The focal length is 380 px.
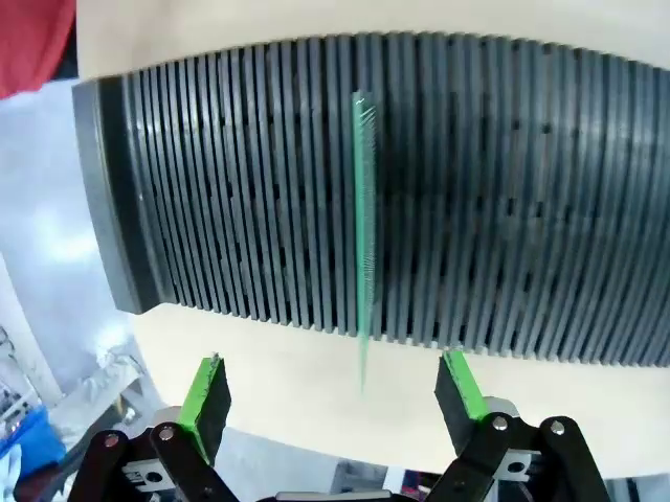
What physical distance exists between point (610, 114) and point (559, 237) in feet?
0.23

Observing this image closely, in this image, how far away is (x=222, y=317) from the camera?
0.28 m

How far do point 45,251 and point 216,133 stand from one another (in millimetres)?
2175

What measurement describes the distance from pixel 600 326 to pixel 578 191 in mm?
85

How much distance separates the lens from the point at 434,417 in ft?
0.85

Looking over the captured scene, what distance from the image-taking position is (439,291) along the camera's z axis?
0.21m

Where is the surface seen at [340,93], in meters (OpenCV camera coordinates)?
(0.003, -0.081, 0.178)

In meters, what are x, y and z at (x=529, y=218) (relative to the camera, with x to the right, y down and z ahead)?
(0.097, -0.019, 0.173)

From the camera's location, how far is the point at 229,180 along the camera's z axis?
0.21m

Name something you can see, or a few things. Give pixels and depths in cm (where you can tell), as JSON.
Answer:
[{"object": "black rack", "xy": [209, 187], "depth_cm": 22.1}, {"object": "PCB", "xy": [363, 230]}]

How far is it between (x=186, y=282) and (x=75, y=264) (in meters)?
1.86

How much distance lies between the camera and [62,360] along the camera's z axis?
2116mm

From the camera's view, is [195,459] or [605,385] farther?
[605,385]

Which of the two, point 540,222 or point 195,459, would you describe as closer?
point 195,459

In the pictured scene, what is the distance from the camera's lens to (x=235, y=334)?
0.930 ft

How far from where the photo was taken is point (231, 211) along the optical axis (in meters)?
0.22

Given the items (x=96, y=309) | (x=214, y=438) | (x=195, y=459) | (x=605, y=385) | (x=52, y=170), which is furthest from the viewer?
(x=96, y=309)

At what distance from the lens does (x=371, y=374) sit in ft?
0.83
